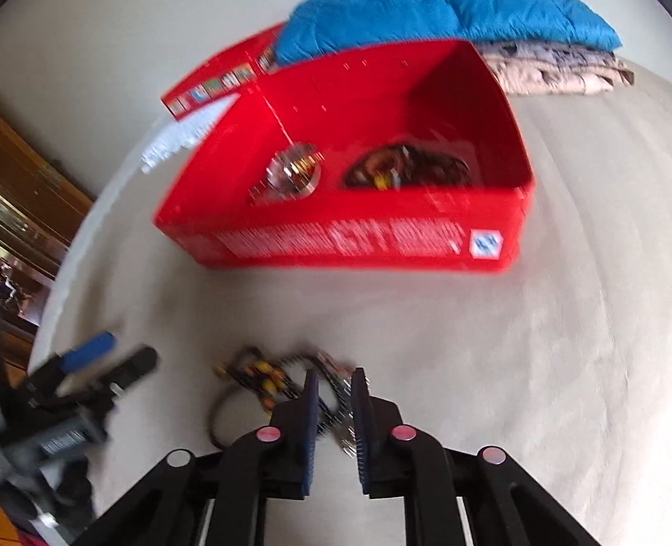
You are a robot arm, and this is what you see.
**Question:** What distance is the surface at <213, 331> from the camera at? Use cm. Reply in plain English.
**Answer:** The camera is 20.6 cm from the surface at <213, 331>.

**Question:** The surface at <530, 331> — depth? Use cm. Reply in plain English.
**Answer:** Roughly 13.4 cm from the viewpoint.

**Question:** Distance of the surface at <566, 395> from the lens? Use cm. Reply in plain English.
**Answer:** The depth is 10.9 cm.

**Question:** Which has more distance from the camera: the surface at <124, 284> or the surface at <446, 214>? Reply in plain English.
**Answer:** I think the surface at <124, 284>.

